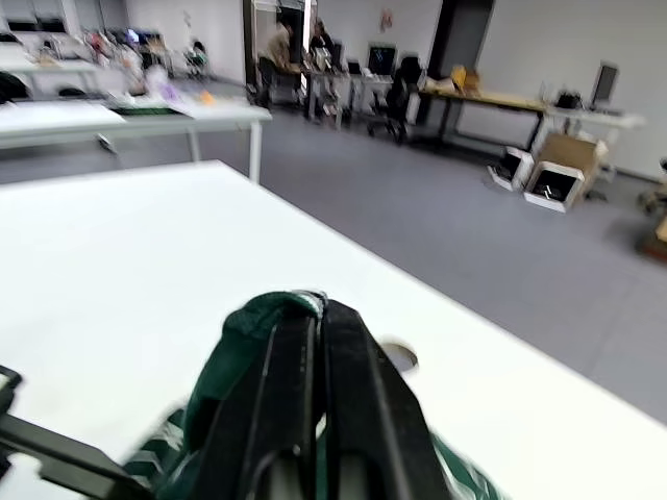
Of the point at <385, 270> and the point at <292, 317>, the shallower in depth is the point at <292, 317>.
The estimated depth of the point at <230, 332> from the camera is 4 in.
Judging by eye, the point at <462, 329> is 14 in from the camera.
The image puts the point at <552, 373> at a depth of 12 in.
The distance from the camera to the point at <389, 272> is 17 in.
